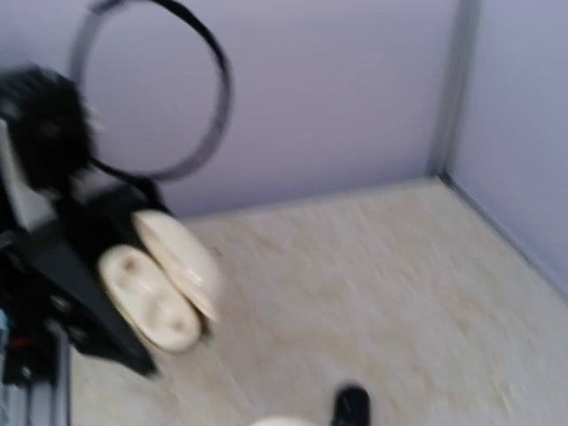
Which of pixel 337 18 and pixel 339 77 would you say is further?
pixel 339 77

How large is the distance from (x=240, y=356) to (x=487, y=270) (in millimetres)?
414

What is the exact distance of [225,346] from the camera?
0.551m

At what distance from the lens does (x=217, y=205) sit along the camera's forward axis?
828 mm

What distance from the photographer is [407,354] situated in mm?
548

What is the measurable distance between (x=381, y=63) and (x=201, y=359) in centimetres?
57.5

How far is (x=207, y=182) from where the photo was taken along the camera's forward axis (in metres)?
0.792

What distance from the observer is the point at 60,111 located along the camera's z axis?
176 millimetres

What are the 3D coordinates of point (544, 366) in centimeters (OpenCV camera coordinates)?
(34.8, 20.2, 52.8)

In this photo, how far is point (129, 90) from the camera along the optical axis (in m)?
0.653

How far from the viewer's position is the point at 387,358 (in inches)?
21.37

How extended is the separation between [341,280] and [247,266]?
14.1 cm

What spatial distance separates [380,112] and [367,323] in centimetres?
42.2

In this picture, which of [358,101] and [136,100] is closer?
[136,100]

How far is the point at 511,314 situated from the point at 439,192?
1.051 feet

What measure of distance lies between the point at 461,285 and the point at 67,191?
0.590m

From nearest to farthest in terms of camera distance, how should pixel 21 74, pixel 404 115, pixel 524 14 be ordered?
1. pixel 21 74
2. pixel 524 14
3. pixel 404 115

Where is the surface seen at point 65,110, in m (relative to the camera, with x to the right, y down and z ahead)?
(-0.090, -0.043, 0.177)

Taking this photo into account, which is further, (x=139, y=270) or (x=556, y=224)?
(x=556, y=224)

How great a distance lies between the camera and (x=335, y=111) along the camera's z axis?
79.9 centimetres

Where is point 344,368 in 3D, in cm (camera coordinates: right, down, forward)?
(7.9, 18.8, 53.0)

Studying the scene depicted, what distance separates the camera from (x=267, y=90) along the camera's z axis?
73.1cm

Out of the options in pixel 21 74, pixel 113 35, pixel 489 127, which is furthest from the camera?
pixel 489 127
